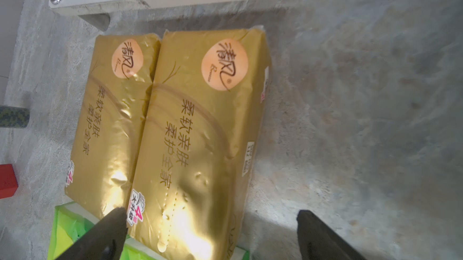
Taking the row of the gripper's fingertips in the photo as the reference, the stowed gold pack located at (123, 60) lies above it.
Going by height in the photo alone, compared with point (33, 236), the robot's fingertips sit higher.
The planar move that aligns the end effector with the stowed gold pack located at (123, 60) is 7.7 cm to the left and 5.8 cm up.
